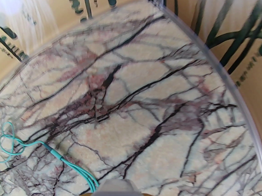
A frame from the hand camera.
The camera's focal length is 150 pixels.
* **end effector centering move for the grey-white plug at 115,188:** 0.4 centimetres left, then 1.6 centimetres up
